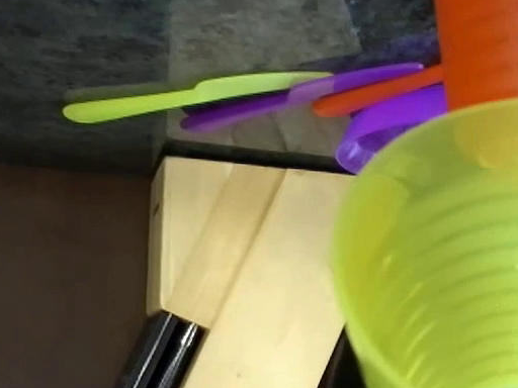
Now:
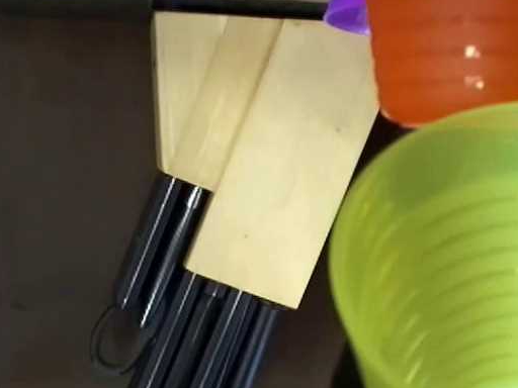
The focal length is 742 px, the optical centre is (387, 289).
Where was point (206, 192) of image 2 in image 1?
[202, 329]
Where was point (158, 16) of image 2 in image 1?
[168, 161]
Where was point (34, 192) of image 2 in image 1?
[17, 336]
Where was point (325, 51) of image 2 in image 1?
[324, 197]
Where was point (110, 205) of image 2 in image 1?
[94, 351]
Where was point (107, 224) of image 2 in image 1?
[89, 371]
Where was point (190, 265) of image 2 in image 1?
out of view
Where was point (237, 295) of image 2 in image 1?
out of view
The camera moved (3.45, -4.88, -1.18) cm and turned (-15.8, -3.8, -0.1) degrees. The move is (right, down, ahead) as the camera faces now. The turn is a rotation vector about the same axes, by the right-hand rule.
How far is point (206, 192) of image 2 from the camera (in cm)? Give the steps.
In image 1: (202, 329)
Lens distortion: small
Without the rotation = (202, 329) rotated by (15.8, 3.8, 0.1) degrees = (250, 122)
Parallax in y = 122 - 192 = -70 px
Pixels from centre = 122 - 289 = -167 px
Depth = (focal length * move down - pixels from centre * move ahead) / parallax = (742 * (-4.88) - (-167) * (-1.18)) / (-70) = (-3620.96 - 197.06) / (-70) = -3818.02 / (-70) = 54.5 cm
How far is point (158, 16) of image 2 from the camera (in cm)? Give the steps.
In image 1: (168, 161)
Lens distortion: small
Without the rotation = (168, 161) rotated by (15.8, 3.8, 0.1) degrees = (204, -62)
Parallax in y = -62 - 16 = -78 px
Pixels from centre = -62 - 289 = -351 px
Depth = (focal length * move down - pixels from centre * move ahead) / parallax = (742 * (-4.88) - (-351) * (-1.18)) / (-78) = (-3620.96 - 414.18) / (-78) = -4035.14 / (-78) = 51.7 cm
